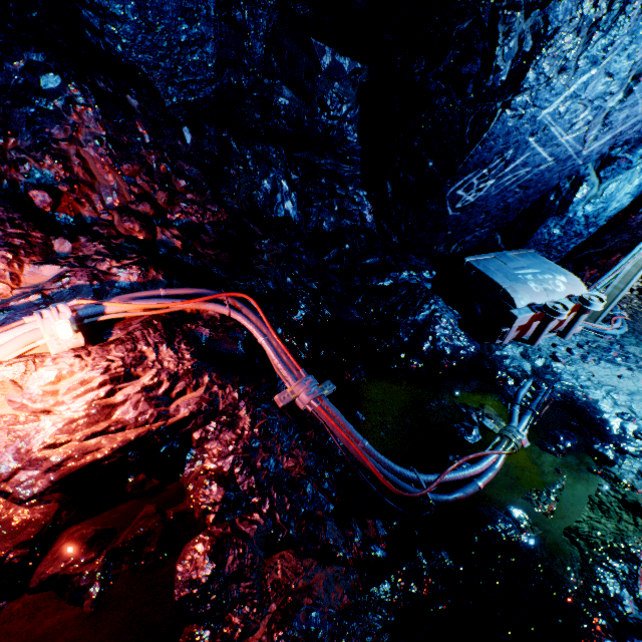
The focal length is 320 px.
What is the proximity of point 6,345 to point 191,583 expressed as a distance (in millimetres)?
1847

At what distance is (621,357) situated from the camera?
167 inches

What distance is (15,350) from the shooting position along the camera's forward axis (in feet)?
6.87

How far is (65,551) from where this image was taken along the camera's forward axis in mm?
1685

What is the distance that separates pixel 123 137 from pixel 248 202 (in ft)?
4.10

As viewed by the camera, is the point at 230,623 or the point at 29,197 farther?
the point at 29,197

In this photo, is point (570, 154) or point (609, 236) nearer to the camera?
point (570, 154)

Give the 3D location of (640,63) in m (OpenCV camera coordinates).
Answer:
(2.93, -2.36, 2.94)

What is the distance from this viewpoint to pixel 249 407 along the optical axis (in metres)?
2.46

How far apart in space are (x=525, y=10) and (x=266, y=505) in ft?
13.2

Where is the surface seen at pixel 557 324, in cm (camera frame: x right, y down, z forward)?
(325, 5, 442)

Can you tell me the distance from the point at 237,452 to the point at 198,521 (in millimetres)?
439

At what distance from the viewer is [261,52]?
2980 mm

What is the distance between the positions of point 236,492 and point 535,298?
4072mm

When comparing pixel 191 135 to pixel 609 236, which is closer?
pixel 191 135

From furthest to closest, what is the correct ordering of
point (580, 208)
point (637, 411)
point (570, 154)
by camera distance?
point (580, 208)
point (570, 154)
point (637, 411)

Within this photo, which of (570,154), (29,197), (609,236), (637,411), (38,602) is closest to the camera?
(38,602)

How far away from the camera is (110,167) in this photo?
2986 mm

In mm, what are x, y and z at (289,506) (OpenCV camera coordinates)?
(-203, 1190, 2064)

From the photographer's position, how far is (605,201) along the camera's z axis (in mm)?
4305

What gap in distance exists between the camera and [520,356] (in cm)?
399

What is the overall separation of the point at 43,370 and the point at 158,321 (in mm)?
786

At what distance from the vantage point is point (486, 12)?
2.43 m
